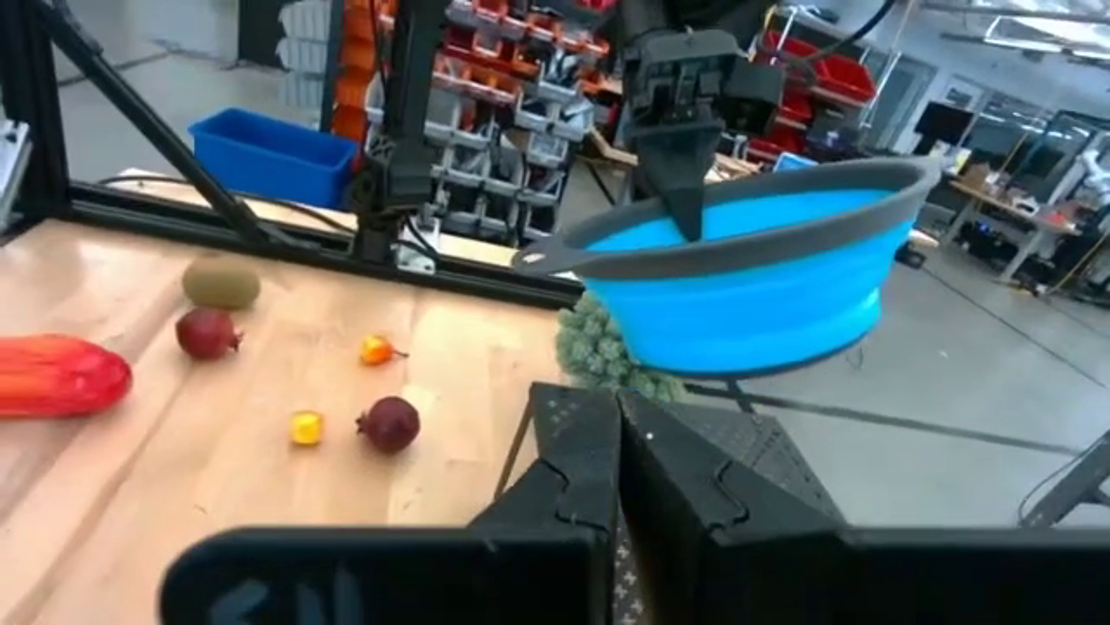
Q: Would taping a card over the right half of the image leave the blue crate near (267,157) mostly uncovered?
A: Yes.
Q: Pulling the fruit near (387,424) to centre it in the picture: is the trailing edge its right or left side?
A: Left.
